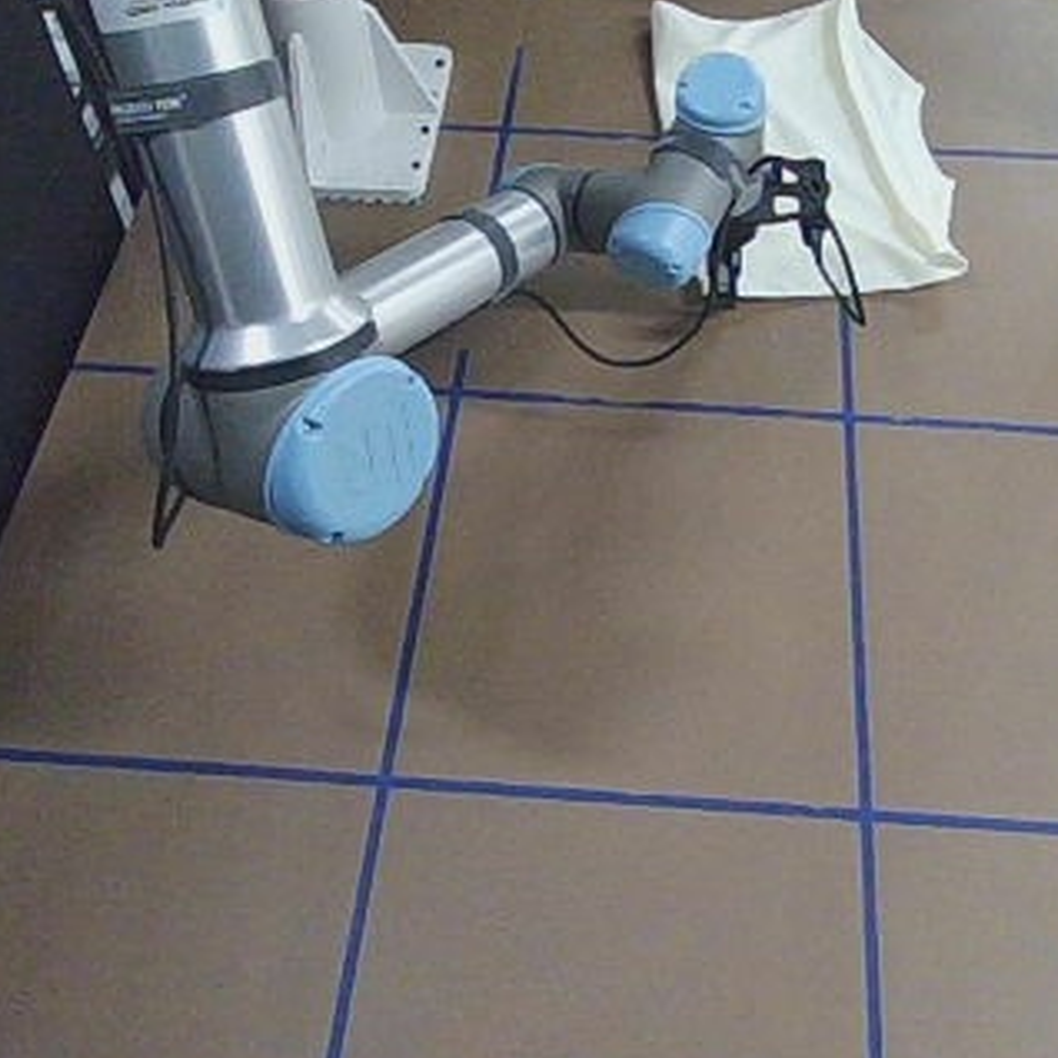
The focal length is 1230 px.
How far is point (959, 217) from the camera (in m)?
1.391
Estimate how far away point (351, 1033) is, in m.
0.911
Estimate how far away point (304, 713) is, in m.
1.057
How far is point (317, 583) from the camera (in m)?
1.125
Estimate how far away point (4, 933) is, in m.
0.953
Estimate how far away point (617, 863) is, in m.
0.981
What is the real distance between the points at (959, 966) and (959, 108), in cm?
99.8
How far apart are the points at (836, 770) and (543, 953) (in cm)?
28.0
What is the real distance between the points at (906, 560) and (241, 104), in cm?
73.8
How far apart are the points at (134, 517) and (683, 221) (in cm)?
59.5
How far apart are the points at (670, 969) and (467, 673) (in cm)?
29.8
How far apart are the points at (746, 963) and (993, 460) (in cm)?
54.0
